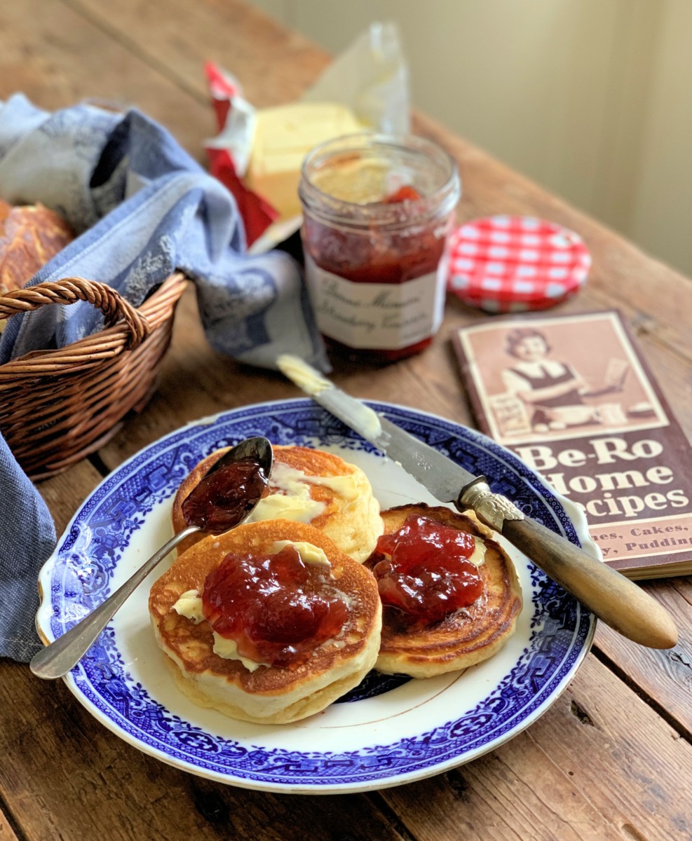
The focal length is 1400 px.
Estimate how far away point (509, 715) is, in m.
0.520
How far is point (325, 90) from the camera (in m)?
0.936
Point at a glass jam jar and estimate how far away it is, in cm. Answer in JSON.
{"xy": [377, 240], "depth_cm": 69.4}
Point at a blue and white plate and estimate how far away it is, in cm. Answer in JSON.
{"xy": [364, 715], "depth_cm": 53.4}
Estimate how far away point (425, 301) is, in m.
0.720
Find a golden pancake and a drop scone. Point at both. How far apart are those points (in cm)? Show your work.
Golden pancake: pixel (265, 680), depth ~ 51.9 cm
Drop scone: pixel (267, 621), depth ~ 52.7 cm
Difference across the image ~ 2.1 cm
Depth difference = 52.7 - 51.9 = 0.8 cm
Distance = sqrt(difference across the image**2 + depth difference**2) = sqrt(2.1**2 + 0.8**2) = 2.2 cm
